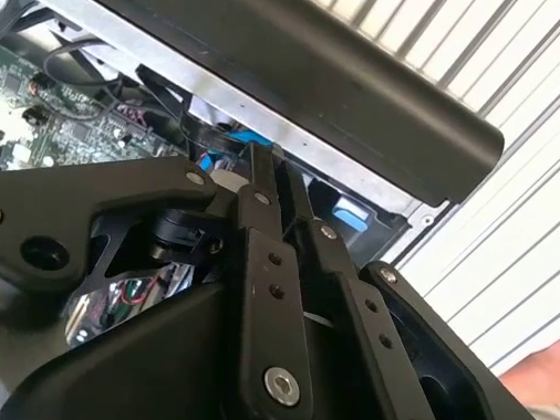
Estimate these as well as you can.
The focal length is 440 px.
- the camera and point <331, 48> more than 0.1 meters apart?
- Yes.
